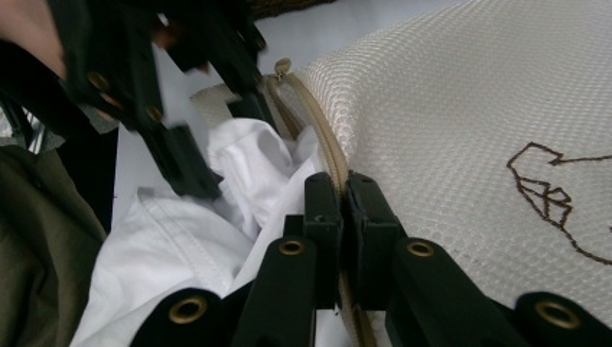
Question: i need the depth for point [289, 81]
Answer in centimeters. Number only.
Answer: 18.2

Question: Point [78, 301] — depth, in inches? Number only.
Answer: 12.5

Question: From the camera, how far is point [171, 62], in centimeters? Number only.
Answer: 30.3

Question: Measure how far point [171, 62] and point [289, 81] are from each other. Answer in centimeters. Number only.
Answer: 17.9

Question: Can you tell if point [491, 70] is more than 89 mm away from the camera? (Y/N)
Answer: Y

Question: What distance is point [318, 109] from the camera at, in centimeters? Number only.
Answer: 16.3

